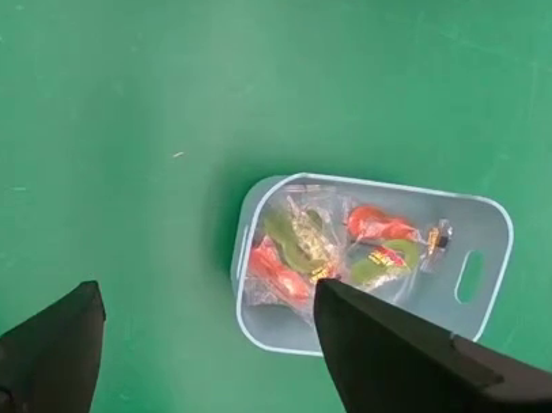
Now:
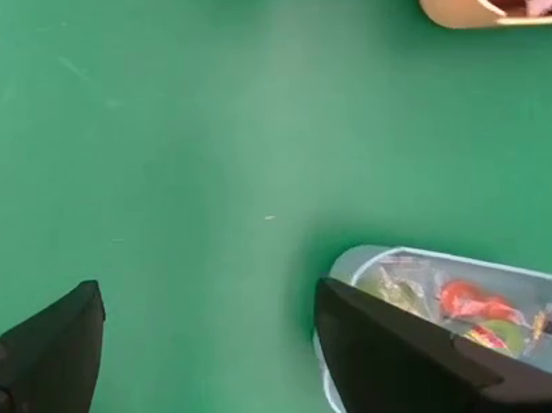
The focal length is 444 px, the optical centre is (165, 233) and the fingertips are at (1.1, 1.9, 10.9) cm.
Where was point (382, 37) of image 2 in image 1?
out of view
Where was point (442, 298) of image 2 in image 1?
[349, 223]
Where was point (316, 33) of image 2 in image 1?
out of view
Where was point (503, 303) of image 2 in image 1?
[403, 223]
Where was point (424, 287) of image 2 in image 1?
[331, 213]
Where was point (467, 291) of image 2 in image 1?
[371, 214]
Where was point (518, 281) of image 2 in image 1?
[415, 200]
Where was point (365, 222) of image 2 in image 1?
[271, 151]
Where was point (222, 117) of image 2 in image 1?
[122, 52]
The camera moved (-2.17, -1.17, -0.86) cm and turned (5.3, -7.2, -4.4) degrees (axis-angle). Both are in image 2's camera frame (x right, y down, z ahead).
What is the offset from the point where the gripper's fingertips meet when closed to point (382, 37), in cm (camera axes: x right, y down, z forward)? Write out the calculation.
In image 1: out of view, so can't triangulate
Depth by eye ≈ 27.0 cm
Right of the camera ≈ 13.4 cm
Down from the camera ≈ -12.1 cm
From the fingertips = (right, down, depth) - fingertips = (13.4, -12.1, 27.0) - (1.1, 1.9, 10.9) = (12.3, -14.0, 16.1) cm
Between the fingers? no
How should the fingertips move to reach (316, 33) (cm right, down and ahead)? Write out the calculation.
In image 1: out of view, so can't triangulate
Depth by eye ≈ 27.2 cm
Right of the camera ≈ 9.3 cm
Down from the camera ≈ -12.4 cm
From the fingertips = (right, down, depth) - fingertips = (9.3, -12.4, 27.2) - (1.1, 1.9, 10.9) = (8.2, -14.3, 16.3) cm
Between the fingers? no
